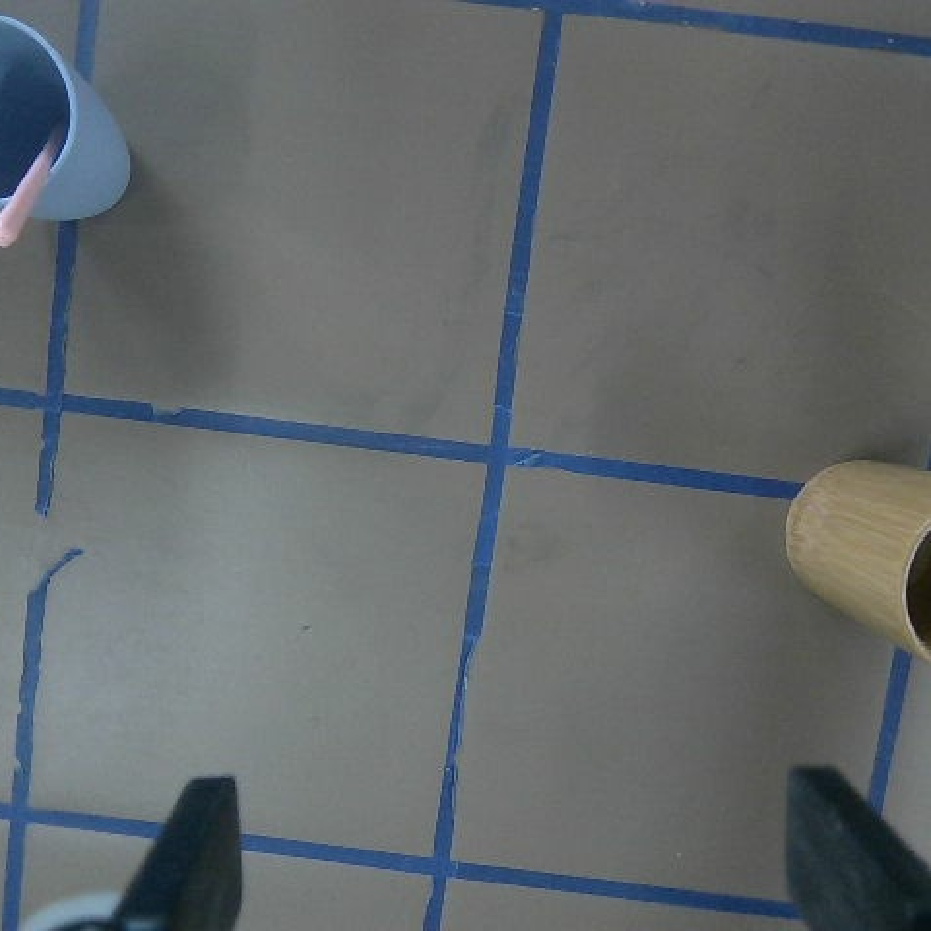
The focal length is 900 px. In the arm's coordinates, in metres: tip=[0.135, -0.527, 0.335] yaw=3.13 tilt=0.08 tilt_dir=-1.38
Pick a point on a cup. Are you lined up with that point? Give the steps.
Cup: pixel (0, 119)
Spot straight below the gripper: (474, 550)
Error right in the picture ~ -0.231 m
Error up in the picture ~ 0.224 m
Picture right, in the arm's axes = (cos(yaw), sin(yaw)) = (cos(3.13), sin(3.13)) = (-1.000, 0.012)
Picture up, in the arm's axes = (-sin(yaw), cos(yaw)) = (-0.012, -1.000)
Move = error right * picture right + error up * picture up = -0.231 * (-1.000, 0.012) + 0.224 * (-0.012, -1.000) = (0.228, -0.227) m
New position = tip + move = (0.135, -0.527) + (0.228, -0.227) = (0.363, -0.754) m
Length of the move = sqrt(0.228**2 + (-0.227)**2) = 0.322 m
Lined up (within 0.02 m)? 0.322 >= 0.02, so no
